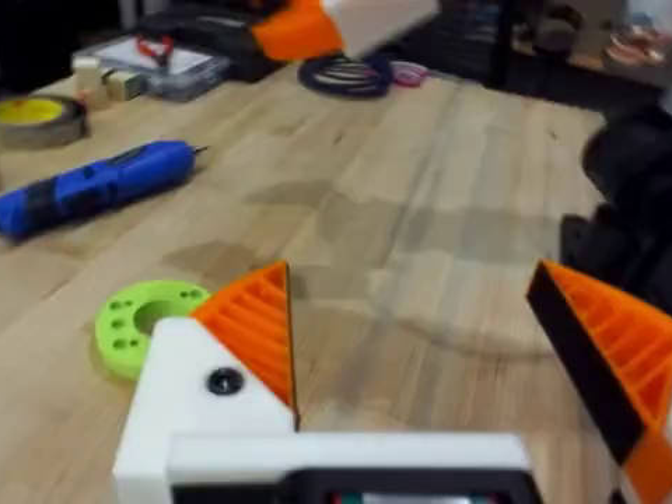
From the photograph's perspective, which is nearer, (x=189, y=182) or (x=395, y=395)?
(x=395, y=395)

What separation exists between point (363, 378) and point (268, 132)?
15.98 inches

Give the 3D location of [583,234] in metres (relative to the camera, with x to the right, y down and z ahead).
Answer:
(0.246, -0.017, 0.535)

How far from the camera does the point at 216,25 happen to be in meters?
0.82

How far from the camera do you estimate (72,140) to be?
1.882 feet

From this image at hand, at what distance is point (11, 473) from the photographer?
0.27 metres

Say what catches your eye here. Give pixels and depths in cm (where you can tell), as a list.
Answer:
- green disc [147, 321]
- screwdriver [90, 188]: 44.8 cm

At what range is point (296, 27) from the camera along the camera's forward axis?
27.3 centimetres

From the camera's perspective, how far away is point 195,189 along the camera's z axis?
0.53 meters

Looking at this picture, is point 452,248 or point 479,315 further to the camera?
point 452,248

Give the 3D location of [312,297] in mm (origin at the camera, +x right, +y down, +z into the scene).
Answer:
(-20, 38, 421)

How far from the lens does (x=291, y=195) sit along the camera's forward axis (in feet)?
1.80

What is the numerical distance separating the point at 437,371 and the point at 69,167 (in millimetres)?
432

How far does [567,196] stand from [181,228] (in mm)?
448

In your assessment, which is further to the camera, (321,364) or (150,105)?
(150,105)

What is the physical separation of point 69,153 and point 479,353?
1.572ft

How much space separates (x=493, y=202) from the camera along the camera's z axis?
59.2 cm

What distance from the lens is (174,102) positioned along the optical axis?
27.69 inches
